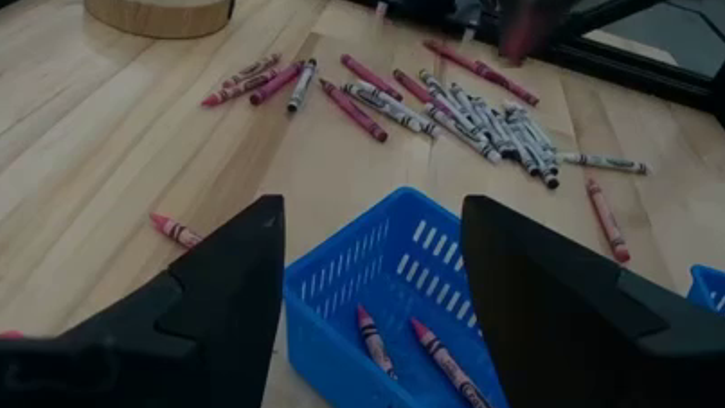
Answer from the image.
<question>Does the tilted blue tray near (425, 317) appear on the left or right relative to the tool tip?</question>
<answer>From what I can see, right.</answer>
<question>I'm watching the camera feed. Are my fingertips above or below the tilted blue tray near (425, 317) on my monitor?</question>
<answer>The fingertips appear above the tilted blue tray near (425, 317) in the picture.</answer>
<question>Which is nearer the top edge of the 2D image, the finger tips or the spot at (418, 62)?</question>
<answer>The spot at (418, 62) is nearer the top of the 2D image than the finger tips.</answer>
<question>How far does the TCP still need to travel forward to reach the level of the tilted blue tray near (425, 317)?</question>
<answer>6.8 inches.</answer>
